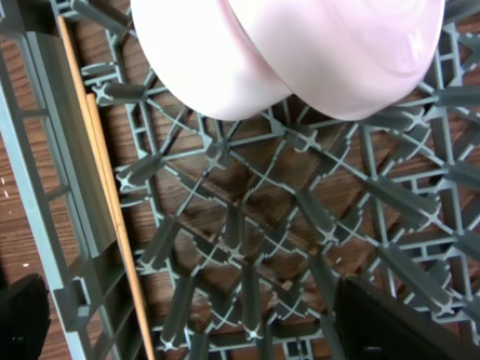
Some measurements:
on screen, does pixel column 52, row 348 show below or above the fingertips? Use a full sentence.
Pixel column 52, row 348 appears below the fingertips in the 2D image.

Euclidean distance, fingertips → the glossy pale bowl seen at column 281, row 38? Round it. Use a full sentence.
The glossy pale bowl seen at column 281, row 38 is located 9 centimetres from the end effector's fingertips.

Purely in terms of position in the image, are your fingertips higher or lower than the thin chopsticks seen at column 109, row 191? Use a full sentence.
In the image, the fingertips appear lower than the thin chopsticks seen at column 109, row 191.

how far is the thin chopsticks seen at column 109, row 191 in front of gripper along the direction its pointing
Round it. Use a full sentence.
Looking down the gripper's axis, the fingertips are behind the thin chopsticks seen at column 109, row 191 by 17 centimetres.

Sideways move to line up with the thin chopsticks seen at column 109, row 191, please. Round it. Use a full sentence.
The TCP must translate sideways to align with the thin chopsticks seen at column 109, row 191, by 6 centimetres to the left.

